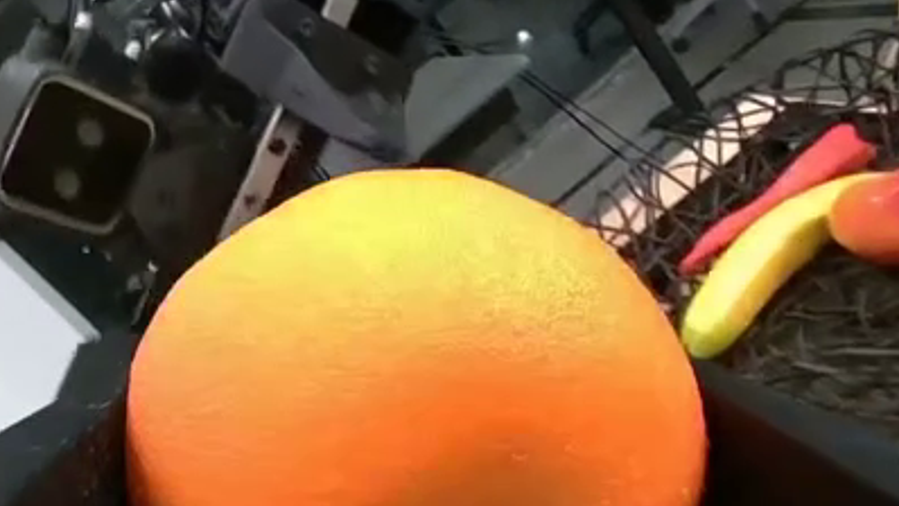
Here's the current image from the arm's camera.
- Please say distance from gripper finger tip until the orange.
- Approximately 32 mm.
